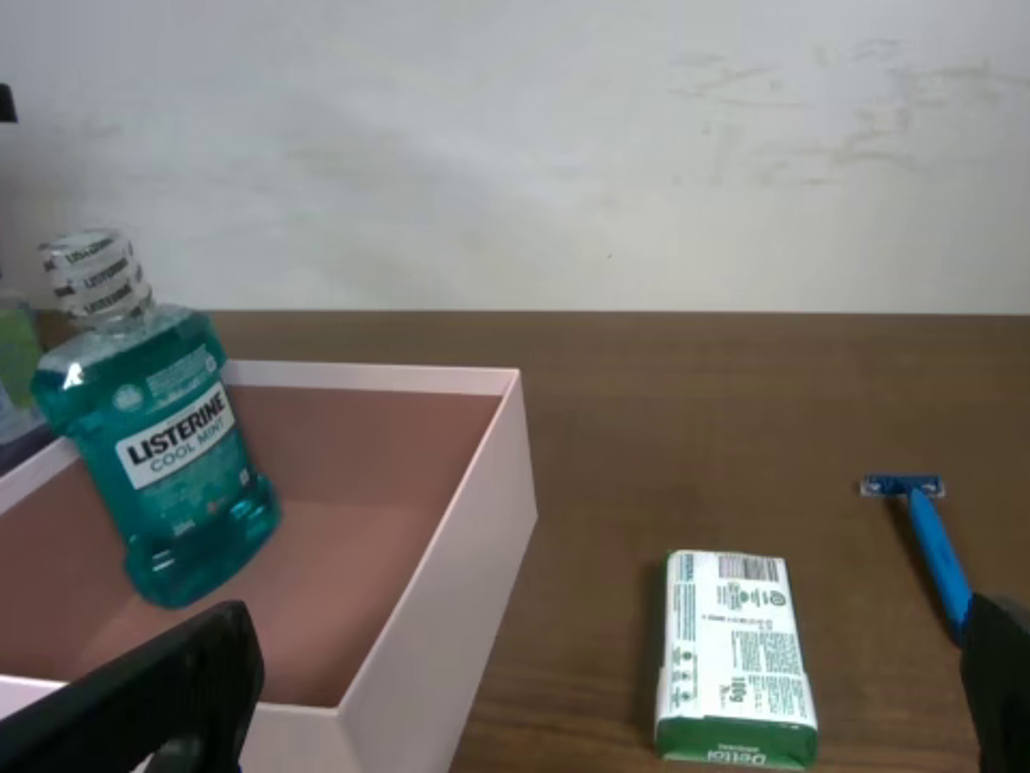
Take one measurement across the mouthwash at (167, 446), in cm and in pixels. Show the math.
Real span ≈ 17.2 cm
Opposite edges: (59, 239), (234, 572)
Span in pixels = √((234 - 59)² + (572 - 239)²) = 376 px
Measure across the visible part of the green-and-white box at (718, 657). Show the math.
Real span ≈ 5.1 cm
Opposite edges: (664, 654), (801, 664)
Span in pixels = √((801 - 664)² + (664 - 654)²) = 137 px
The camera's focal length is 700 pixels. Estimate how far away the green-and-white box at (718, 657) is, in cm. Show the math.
Depth = focal length × real span / span in pixels = 700 × 5.1 / 137 = 26.1 cm
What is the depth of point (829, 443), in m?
0.44
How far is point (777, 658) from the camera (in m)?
0.26
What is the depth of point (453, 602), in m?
0.26
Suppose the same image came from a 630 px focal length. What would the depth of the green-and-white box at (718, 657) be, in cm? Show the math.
Depth = focal length × real span / span in pixels = 630 × 5.1 / 137 = 23.5 cm
